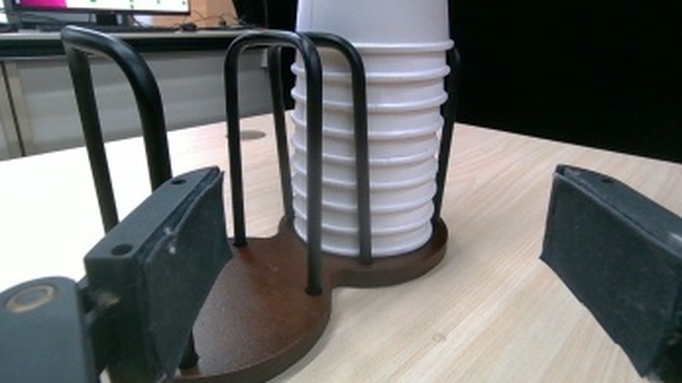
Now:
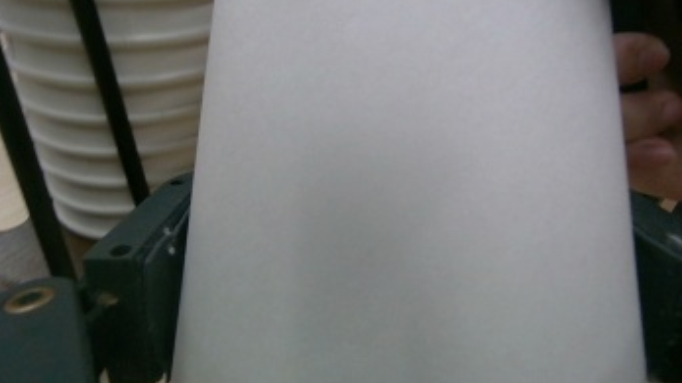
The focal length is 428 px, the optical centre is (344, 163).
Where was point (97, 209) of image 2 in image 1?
[331, 226]
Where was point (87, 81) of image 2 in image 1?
[348, 132]
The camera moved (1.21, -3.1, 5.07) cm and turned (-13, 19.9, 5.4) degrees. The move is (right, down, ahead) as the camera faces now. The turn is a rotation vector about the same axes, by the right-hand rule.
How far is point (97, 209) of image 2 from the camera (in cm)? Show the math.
Same point in image 1: (331, 226)
Lens distortion: small
Without the rotation = (331, 226) rotated by (13, -19.9, -5.4) degrees = (176, 137)
Shift in x = 176 − 97 = 79 px
Pixels from centre = 176 − 344 = -168 px
Depth = (focal length × move right − pixels from centre × move ahead) ÷ shift = (428 × 1.21 − (-168) × 5.07) ÷ 79 = (517.88 − (-851.76)) ÷ 79 = 1369.64 ÷ 79 = 17.3 cm
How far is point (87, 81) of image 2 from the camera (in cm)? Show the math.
Same point in image 1: (348, 132)
Lens distortion: small
Without the rotation = (348, 132) rotated by (13, -19.9, -5.4) degrees = (181, 32)
Shift in x = 181 − 87 = 94 px
Pixels from centre = 181 − 344 = -163 px
Depth = (focal length × move right − pixels from centre × move ahead) ÷ shift = (428 × 1.21 − (-163) × 5.07) ÷ 94 = (517.88 − (-826.41)) ÷ 94 = 1344.29 ÷ 94 = 14.3 cm
